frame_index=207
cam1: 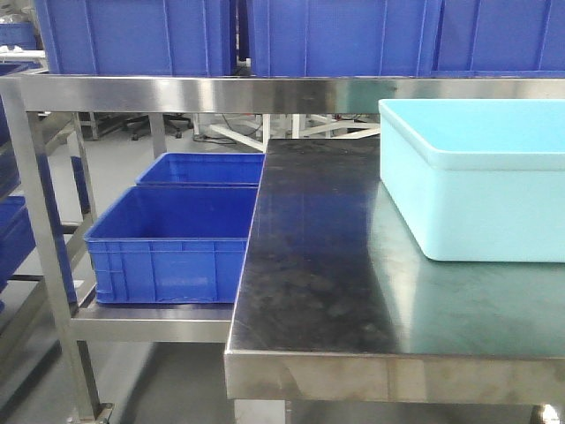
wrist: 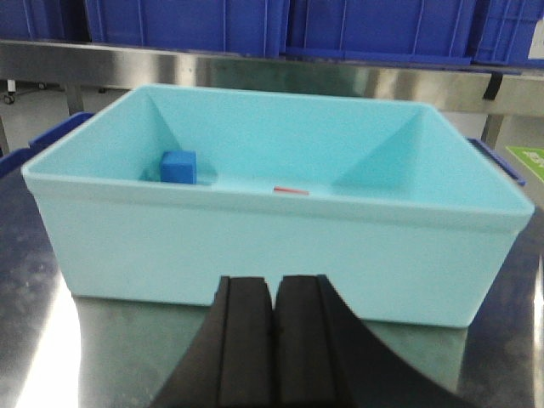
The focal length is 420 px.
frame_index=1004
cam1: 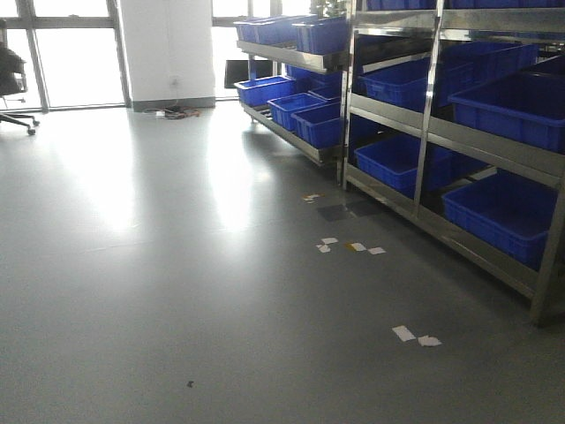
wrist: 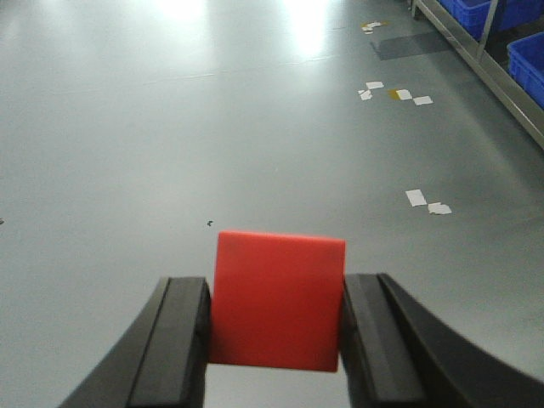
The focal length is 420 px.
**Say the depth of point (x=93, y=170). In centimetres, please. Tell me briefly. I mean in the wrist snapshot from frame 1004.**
I'd say 159.5 cm.

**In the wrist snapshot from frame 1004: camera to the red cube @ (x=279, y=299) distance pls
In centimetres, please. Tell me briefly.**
The red cube @ (x=279, y=299) sits about 11.2 cm away.

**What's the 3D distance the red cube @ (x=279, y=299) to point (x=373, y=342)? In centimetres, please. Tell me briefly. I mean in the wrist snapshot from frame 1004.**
It comes to 2.9 cm.

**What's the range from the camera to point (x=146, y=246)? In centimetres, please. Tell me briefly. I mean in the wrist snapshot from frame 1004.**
The camera is 133.8 cm from point (x=146, y=246).

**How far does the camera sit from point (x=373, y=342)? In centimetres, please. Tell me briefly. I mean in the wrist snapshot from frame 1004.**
Roughly 9.1 cm from the viewpoint.

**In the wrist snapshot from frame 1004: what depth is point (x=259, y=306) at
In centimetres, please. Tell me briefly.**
Point (x=259, y=306) sits about 11.2 cm away.

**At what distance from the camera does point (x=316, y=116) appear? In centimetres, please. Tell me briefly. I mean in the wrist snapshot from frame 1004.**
168.8 cm, roughly.

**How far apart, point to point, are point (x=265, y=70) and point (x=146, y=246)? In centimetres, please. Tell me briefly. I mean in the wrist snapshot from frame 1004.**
102.7 cm

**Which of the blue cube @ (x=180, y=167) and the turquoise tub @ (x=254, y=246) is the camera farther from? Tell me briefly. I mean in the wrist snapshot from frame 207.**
I'd go with the blue cube.

